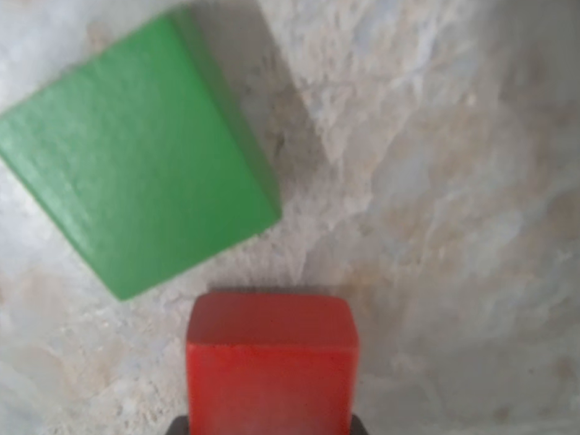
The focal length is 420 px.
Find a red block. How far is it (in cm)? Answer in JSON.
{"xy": [269, 348], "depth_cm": 7.2}
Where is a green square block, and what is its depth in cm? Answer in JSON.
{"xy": [129, 146], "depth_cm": 5.7}
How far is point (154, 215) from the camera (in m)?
0.06
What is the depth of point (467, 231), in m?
0.09
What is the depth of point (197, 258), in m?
0.07
